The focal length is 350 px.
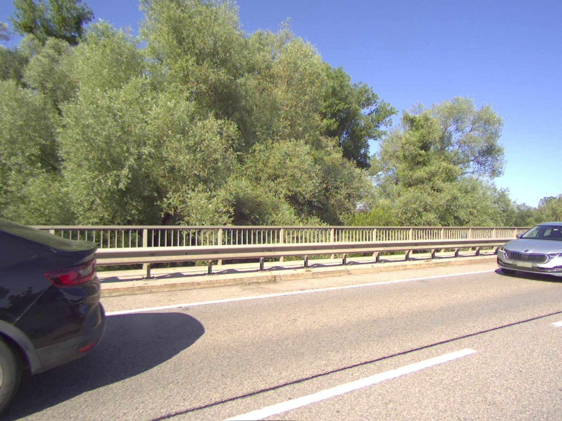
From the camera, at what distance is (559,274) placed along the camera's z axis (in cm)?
882

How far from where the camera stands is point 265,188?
16862 mm

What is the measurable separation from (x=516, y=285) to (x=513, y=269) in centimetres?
195

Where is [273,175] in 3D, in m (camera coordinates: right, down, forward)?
(-0.43, -1.75, 18.35)

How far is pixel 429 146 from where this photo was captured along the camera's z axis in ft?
103

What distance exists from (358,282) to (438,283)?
6.21 feet

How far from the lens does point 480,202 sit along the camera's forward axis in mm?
27337

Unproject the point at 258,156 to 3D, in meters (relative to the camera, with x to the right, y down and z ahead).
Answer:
(-1.19, -2.70, 17.95)

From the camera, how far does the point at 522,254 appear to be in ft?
30.5

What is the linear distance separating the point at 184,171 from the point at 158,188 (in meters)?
3.18

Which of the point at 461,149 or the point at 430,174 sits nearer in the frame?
the point at 430,174

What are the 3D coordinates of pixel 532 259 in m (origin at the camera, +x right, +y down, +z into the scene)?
(6.13, 1.15, 8.71)

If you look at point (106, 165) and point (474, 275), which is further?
point (106, 165)

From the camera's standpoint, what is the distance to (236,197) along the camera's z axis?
15708 millimetres

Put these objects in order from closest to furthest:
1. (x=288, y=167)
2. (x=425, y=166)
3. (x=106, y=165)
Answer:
(x=106, y=165) < (x=288, y=167) < (x=425, y=166)

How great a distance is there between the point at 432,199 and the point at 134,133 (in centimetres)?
2109

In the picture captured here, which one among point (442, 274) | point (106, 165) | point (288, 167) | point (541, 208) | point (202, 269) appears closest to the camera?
point (202, 269)

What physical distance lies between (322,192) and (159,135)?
12732mm

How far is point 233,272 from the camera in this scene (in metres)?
7.94

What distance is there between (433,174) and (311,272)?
2409 cm

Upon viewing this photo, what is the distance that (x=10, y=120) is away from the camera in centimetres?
1246

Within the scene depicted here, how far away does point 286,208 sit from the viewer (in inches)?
627
